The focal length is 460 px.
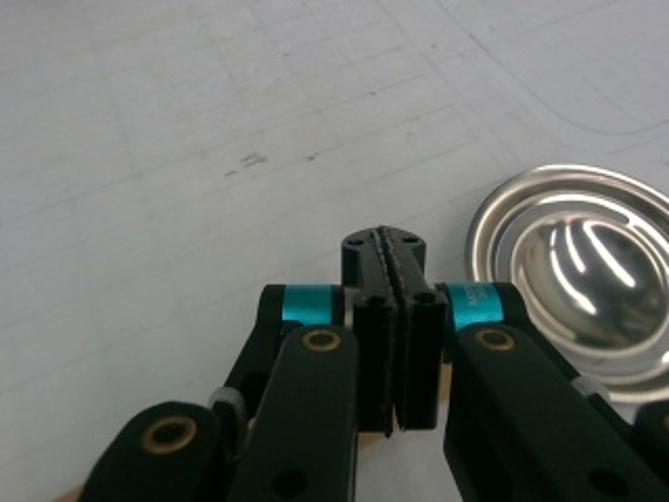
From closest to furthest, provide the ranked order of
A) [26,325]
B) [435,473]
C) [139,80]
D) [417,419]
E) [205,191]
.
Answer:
[417,419] < [435,473] < [26,325] < [205,191] < [139,80]

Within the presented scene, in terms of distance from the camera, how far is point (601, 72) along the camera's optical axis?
0.608 ft

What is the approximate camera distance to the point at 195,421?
56 mm

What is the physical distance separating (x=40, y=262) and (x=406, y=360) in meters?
0.13

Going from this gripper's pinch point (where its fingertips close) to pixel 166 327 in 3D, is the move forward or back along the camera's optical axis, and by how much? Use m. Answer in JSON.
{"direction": "forward", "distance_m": 0.021}

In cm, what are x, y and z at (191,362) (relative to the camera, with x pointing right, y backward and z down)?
(-4.0, -12.8, 3.2)

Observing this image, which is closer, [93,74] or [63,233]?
[63,233]

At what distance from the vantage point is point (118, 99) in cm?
18.0

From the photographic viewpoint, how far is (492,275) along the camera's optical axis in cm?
13.9

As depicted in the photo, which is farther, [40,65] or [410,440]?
[40,65]

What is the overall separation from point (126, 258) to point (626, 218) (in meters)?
0.16

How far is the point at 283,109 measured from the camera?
0.18 meters

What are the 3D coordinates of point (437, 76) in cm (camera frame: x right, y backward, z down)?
(4.2, -18.5, -7.1)

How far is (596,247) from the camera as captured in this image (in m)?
0.14

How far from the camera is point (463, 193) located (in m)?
0.16

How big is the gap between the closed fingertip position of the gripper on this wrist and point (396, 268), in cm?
3.2

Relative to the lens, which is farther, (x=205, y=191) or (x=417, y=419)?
(x=205, y=191)

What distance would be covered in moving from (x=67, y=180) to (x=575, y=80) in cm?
19.9

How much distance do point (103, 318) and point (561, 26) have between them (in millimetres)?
217

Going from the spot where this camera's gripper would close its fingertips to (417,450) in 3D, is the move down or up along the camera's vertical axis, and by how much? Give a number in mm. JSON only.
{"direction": "down", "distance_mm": 44}

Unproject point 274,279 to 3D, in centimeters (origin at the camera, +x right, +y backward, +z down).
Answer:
(-1.8, -14.0, 0.9)

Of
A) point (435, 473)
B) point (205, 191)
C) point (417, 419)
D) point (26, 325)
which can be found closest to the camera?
point (417, 419)

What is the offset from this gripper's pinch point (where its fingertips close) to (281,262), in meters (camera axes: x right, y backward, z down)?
(-0.025, -0.031, -0.003)

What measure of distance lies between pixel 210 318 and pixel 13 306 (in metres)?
0.06

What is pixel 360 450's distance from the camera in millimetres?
115

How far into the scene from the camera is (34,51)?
19.6 cm

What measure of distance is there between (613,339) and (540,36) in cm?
13.7
